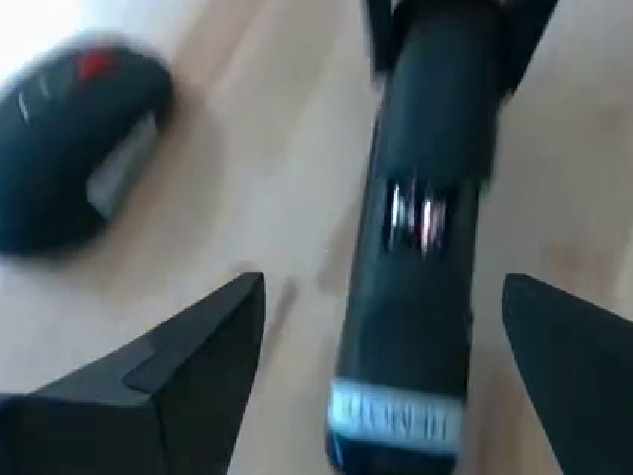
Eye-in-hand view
What's nearer the camera in this picture, the black mouse or the label at pixel (385, 415)? Reply in plain English.
=> Of the two, the black mouse and the label at pixel (385, 415), the one nearest the camera is the label.
width of the label at pixel (385, 415)? Reply in plain English.
=> The label at pixel (385, 415) is approximately 1.7cm in width.
Estimate the actual length of the label at pixel (385, 415). Reply in plain English.
=> Based on the photo, the length of the label at pixel (385, 415) is estimated at 4.1cm.
